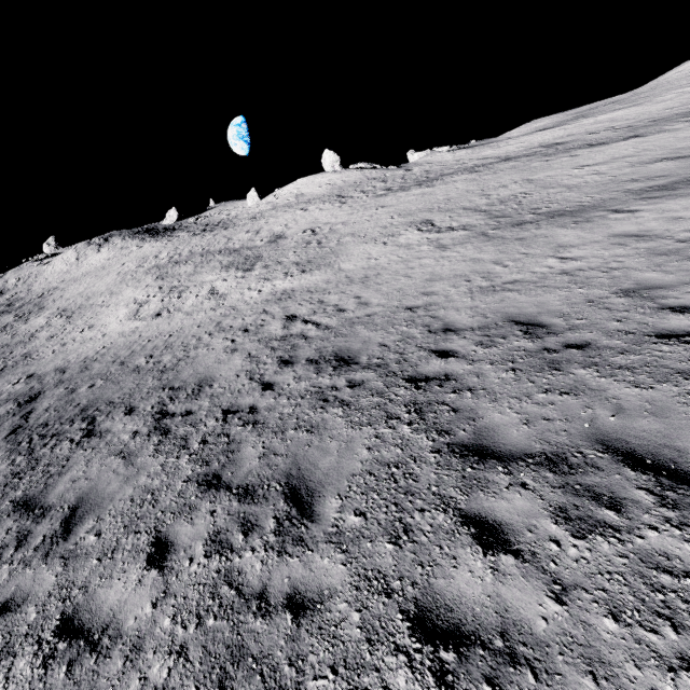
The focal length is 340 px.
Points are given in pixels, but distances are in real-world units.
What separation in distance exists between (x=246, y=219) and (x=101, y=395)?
122ft

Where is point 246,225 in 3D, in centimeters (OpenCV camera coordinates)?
(-1113, -1345, 3894)

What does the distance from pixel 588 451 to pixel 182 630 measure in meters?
4.85

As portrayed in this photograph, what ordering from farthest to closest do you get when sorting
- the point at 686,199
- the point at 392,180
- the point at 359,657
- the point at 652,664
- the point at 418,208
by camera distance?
1. the point at 392,180
2. the point at 418,208
3. the point at 686,199
4. the point at 359,657
5. the point at 652,664

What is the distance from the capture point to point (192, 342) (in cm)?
1373

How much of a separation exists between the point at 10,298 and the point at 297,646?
2114 inches

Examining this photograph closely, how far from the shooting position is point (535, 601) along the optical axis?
2.89 metres

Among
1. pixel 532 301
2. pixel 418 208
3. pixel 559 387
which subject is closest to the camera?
pixel 559 387

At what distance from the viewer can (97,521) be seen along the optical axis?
550 cm

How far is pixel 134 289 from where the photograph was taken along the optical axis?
28000 millimetres

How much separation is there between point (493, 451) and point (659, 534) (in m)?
1.68

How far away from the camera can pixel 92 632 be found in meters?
3.80

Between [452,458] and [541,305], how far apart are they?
5136 millimetres

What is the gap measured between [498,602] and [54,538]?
6423 mm

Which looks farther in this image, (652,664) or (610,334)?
(610,334)

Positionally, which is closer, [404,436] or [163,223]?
[404,436]

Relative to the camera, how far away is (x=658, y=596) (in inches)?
106

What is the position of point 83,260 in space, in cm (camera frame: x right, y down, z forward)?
(-3664, -1186, 4834)

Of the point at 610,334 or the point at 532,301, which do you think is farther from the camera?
the point at 532,301

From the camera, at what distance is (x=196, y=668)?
125 inches

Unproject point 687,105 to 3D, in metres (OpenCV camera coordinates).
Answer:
(25.67, -17.99, 25.88)

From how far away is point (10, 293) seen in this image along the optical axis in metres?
42.2

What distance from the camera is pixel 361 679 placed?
9.04ft
